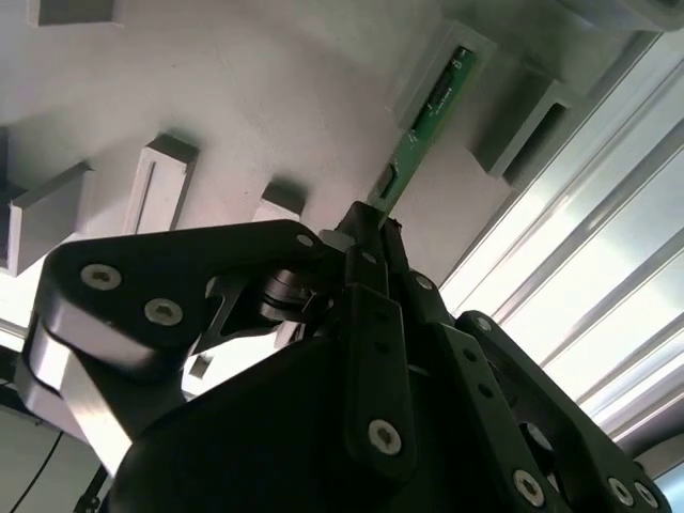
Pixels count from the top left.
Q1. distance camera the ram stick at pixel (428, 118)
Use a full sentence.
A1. Looking through the camera, the ram stick at pixel (428, 118) is about 14.0 cm away.

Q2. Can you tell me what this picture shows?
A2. A black robotic gripper with visible screws holds a narrow green circuit board over a grey surface with several grey blocks, beside shiny metal rails.

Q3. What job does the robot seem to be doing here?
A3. It seems to be handling a thin green circuit board near some grey holders.

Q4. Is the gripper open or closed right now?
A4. Closed on something

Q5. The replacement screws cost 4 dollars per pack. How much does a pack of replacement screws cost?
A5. 4 dollars

